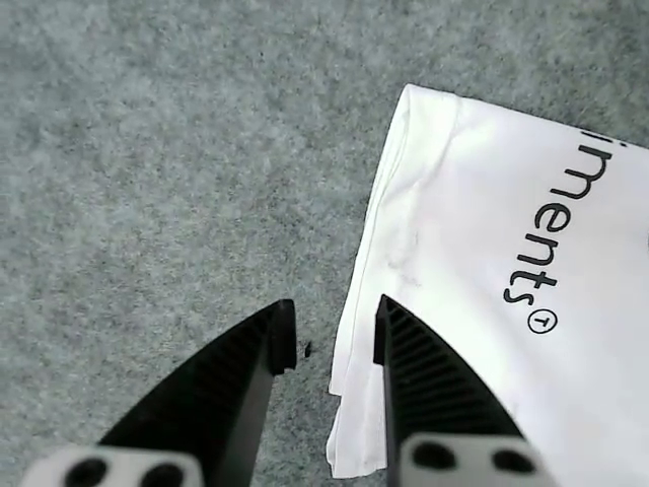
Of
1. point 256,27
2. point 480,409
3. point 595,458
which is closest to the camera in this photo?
point 480,409

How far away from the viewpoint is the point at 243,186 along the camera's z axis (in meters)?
0.18

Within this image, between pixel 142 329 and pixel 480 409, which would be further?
pixel 142 329

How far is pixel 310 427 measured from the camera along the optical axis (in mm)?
208

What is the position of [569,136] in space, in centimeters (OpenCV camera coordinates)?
(9.2, -3.7, 16.6)

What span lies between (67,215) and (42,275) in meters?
0.03

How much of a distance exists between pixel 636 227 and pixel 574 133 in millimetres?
47

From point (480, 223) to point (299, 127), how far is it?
0.255 feet

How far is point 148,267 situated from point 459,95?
136 mm

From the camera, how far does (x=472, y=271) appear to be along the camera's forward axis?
7.18 inches

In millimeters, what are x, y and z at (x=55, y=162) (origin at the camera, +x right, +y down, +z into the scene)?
(-98, -29, 176)

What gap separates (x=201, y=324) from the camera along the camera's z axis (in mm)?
194

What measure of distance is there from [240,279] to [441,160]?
91 millimetres

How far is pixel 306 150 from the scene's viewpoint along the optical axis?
17.2 centimetres

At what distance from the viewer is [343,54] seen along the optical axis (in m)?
0.16

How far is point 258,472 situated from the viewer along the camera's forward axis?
0.22 meters

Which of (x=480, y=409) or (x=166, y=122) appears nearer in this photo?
(x=480, y=409)

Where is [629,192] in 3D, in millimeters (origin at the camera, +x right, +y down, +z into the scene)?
(118, -17, 172)

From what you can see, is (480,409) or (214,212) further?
(214,212)

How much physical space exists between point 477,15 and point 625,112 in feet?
0.21

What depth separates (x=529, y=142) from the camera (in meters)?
0.17

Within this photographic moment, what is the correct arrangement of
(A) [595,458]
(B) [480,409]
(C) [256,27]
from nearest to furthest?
(B) [480,409]
(C) [256,27]
(A) [595,458]

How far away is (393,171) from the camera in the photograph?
0.17 metres
